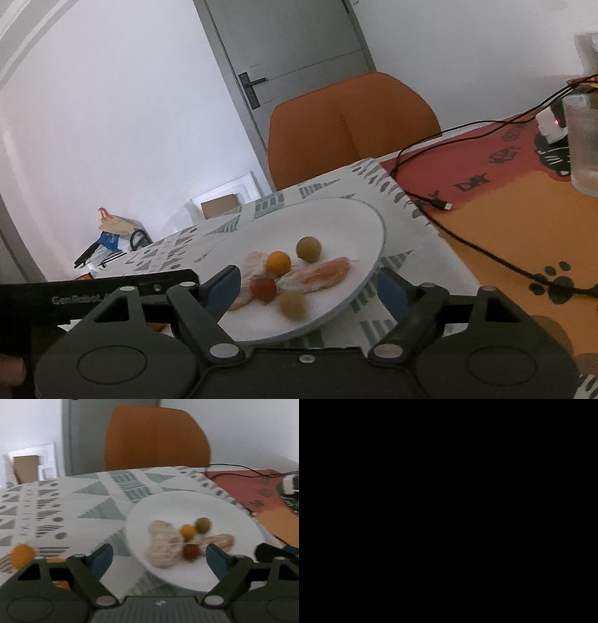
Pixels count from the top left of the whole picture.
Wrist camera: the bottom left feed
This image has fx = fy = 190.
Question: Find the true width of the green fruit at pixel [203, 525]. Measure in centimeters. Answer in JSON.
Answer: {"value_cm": 3}

